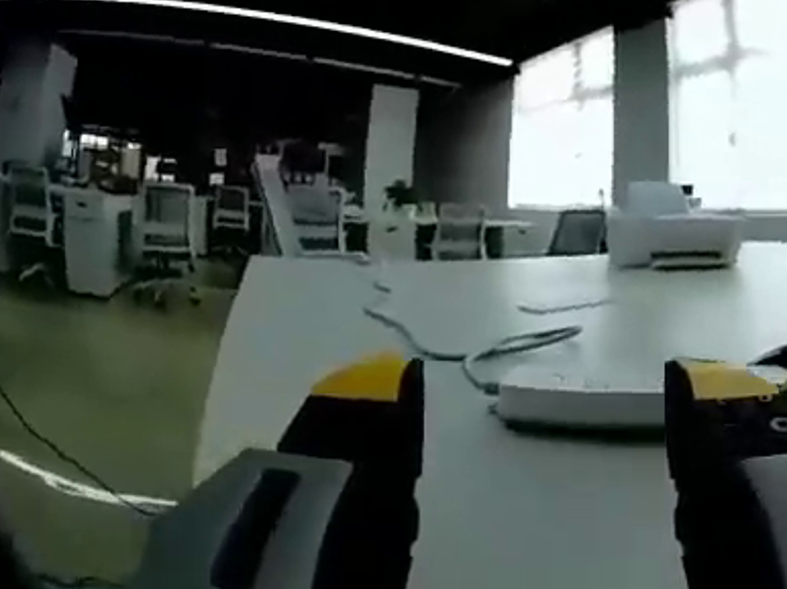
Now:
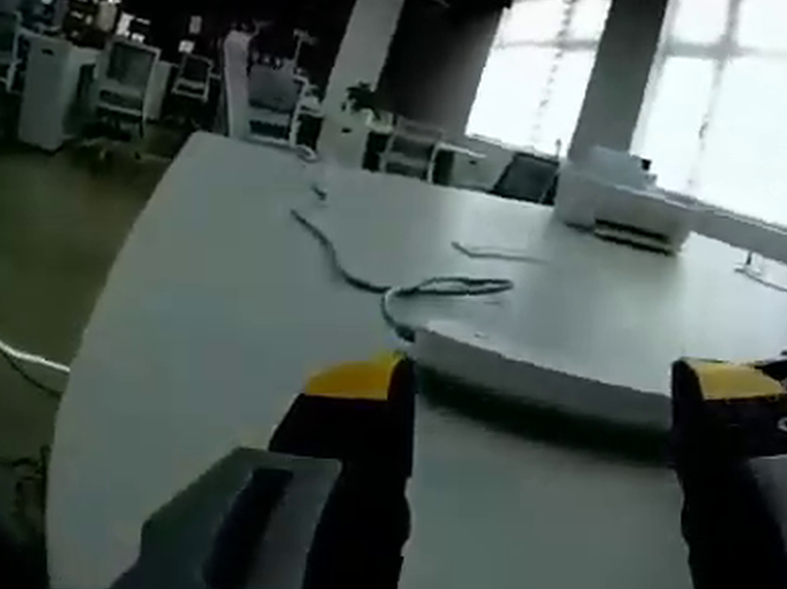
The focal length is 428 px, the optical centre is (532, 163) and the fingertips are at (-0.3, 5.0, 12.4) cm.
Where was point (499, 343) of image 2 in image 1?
[576, 381]
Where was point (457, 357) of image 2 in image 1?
[539, 402]
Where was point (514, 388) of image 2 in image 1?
[592, 418]
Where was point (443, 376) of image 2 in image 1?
[526, 422]
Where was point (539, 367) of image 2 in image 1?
[612, 393]
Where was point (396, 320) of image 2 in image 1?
[480, 381]
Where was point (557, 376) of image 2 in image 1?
[629, 397]
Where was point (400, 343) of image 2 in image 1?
[485, 397]
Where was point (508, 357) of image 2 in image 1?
[585, 391]
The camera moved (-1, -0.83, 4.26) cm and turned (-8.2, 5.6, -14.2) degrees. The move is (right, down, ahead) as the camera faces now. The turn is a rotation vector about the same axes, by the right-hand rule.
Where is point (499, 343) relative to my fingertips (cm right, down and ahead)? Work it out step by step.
Match in image 1: (576, 381)
Lens distortion: too large to triangulate
Depth ≈ 26.4 cm
Right of the camera ≈ -2.2 cm
Down from the camera ≈ 11.9 cm
Offset = (right, down, depth) - fingertips = (-2.2, 11.9, 26.4) - (-0.3, 5.0, 12.4) = (-1.9, 6.9, 14.0) cm
Is that point where the fingertips would close? no
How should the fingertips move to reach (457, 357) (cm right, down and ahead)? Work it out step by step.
Match in image 1: (539, 402)
Lens distortion: too large to triangulate
Depth ≈ 24.8 cm
Right of the camera ≈ -4.8 cm
Down from the camera ≈ 12.3 cm
Offset = (right, down, depth) - fingertips = (-4.8, 12.3, 24.8) - (-0.3, 5.0, 12.4) = (-4.5, 7.3, 12.4) cm
Is that point where the fingertips would close? no
